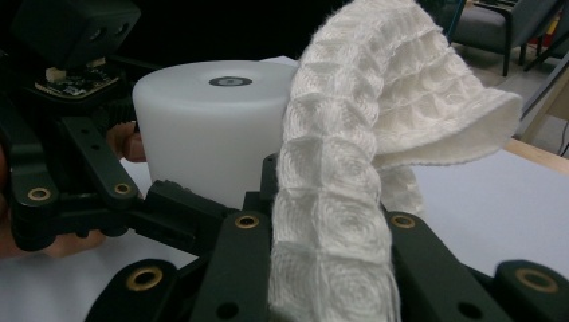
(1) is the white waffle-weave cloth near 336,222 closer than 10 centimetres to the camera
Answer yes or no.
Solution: Yes
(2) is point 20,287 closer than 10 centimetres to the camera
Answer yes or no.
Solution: No
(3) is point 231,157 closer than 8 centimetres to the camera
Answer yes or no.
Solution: No
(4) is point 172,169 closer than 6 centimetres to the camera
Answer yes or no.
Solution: No
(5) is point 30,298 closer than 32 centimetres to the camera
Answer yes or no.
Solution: Yes
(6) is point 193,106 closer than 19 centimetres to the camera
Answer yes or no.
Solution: Yes
